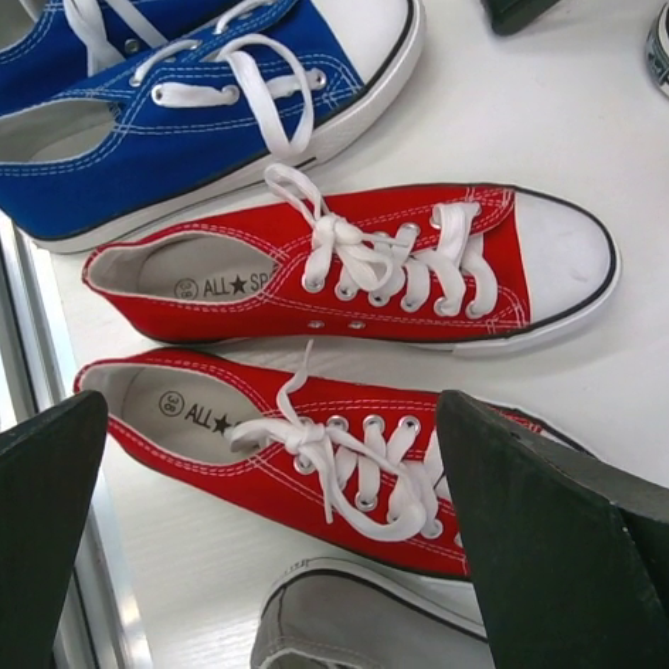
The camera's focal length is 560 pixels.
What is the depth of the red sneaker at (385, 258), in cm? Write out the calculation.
Real span ≈ 23.6 cm
Opposite edges: (100, 250), (618, 265)
Span in the image = √((618 − 100)² + (265 − 250)²) = 518 px
Depth = focal length × real span ÷ span in the image = 560 × 23.6 ÷ 518 = 25.5 cm
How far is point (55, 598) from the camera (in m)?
0.12
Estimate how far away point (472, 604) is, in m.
0.27
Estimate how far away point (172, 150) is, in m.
0.28
